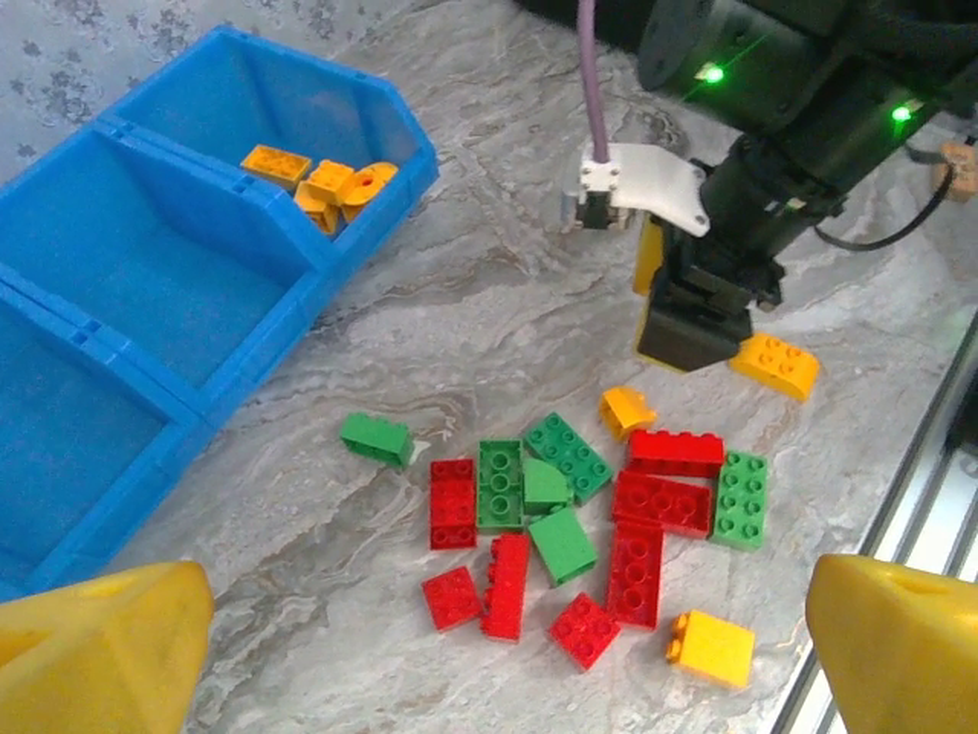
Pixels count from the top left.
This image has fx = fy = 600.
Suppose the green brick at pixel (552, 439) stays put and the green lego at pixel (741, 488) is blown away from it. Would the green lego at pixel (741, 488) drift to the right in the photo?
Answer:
yes
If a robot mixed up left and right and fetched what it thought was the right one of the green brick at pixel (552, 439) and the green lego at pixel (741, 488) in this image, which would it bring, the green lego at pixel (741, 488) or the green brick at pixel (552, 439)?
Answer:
the green brick
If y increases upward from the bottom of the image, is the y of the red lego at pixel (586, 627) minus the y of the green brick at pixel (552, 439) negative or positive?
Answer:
negative
